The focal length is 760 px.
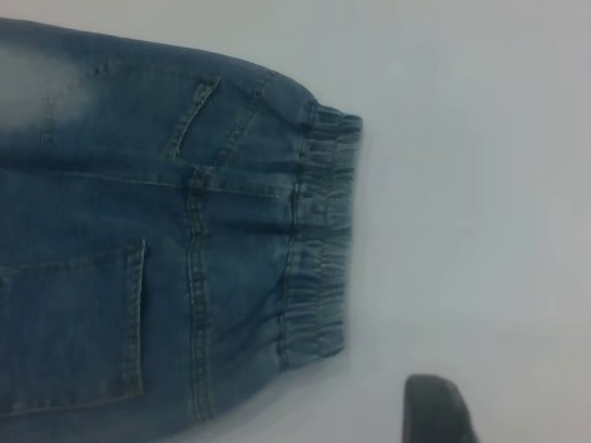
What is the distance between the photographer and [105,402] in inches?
18.26

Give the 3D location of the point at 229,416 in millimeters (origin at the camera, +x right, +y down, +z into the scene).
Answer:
(-41, 121, 474)

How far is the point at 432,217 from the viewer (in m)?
0.563

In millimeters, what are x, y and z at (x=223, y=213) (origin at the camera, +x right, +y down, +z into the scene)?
(-52, -6, 545)

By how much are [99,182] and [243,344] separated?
18.2 cm

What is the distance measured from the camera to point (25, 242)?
1.783 ft

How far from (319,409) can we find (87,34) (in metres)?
0.422

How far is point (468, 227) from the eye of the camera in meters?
0.555

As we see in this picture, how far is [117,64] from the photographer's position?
0.670 meters

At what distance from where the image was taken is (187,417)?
462mm

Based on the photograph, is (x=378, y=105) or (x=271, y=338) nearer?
(x=271, y=338)

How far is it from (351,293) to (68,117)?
0.282 metres

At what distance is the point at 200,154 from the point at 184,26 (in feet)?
0.632

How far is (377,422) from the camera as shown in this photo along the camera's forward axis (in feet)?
1.531

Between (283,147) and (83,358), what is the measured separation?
0.726 feet

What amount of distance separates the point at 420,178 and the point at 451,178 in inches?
0.93

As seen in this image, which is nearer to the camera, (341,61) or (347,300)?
(347,300)

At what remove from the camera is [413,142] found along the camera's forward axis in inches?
24.08

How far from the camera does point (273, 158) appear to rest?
1.914ft

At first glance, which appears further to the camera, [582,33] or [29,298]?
[582,33]

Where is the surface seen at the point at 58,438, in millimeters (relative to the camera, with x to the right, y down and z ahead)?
(-142, 131, 459)
